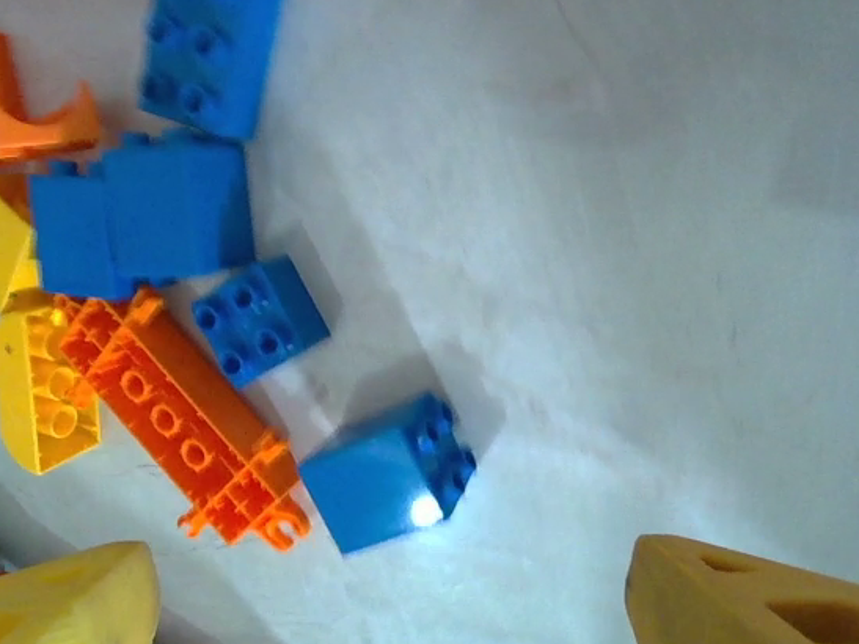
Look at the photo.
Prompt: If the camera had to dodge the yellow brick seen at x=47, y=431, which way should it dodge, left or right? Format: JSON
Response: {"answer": "right"}

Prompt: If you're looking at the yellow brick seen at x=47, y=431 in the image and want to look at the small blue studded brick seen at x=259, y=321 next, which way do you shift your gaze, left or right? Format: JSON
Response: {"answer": "right"}

